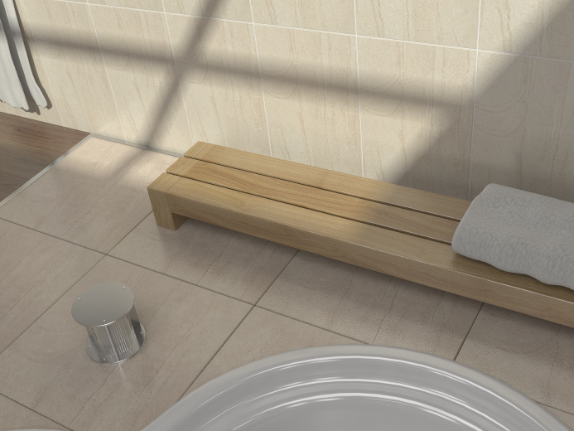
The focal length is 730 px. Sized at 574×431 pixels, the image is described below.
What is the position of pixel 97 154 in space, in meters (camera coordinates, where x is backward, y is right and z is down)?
(-2.50, -0.65, -0.21)

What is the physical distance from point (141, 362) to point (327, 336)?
45cm

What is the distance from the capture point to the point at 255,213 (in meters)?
1.91

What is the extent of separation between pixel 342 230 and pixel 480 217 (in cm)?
33

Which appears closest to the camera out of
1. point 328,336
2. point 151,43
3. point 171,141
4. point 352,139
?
point 328,336

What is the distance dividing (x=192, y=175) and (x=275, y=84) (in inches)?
13.7

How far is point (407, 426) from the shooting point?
1.67 m

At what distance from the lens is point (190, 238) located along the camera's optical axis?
2.08 meters

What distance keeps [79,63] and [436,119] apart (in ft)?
4.07

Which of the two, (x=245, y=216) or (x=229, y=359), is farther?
(x=245, y=216)

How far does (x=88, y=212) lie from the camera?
7.33ft

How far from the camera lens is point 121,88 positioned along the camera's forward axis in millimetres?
2399

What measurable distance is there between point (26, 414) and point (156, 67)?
1.12 metres

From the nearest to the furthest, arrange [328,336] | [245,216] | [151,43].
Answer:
1. [328,336]
2. [245,216]
3. [151,43]

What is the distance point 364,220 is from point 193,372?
0.56m

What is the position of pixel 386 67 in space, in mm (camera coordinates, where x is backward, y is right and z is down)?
(-1853, 247, -368)

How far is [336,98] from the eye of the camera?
198cm

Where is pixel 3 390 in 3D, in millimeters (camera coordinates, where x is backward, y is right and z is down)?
(-1693, -668, 413)

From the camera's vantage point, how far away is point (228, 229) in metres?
2.10

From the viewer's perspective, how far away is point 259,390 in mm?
1664

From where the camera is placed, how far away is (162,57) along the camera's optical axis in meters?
2.22

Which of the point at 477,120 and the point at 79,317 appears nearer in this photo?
the point at 79,317
